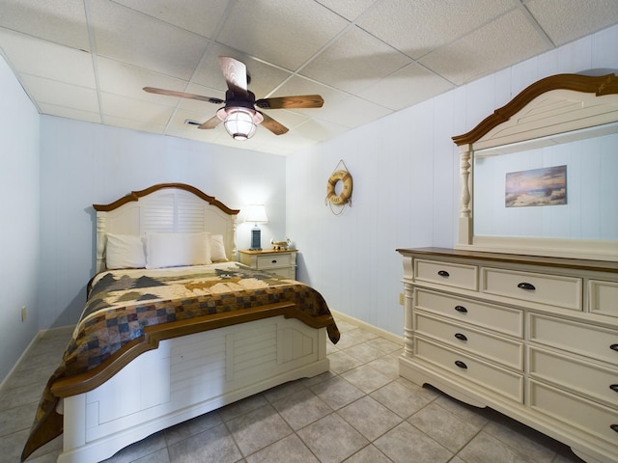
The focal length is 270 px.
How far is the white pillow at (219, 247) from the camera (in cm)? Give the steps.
Endpoints: (217, 234), (219, 262)
Physical size ~ 37.5 cm
Size in the image = sqrt((219 - 217)**2 + (262 - 234)**2) = 28 px
Distance = focal length * physical size / size in the image = 270 * 37.5 / 28 = 361.6 cm
